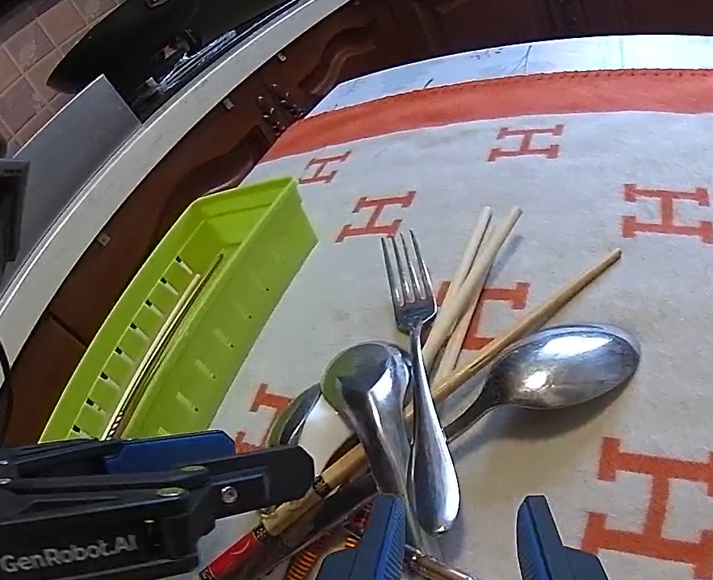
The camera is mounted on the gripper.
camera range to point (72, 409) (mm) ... 291
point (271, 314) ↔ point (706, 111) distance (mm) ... 308
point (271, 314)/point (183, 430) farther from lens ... point (271, 314)
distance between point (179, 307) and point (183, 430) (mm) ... 133
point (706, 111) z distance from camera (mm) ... 252
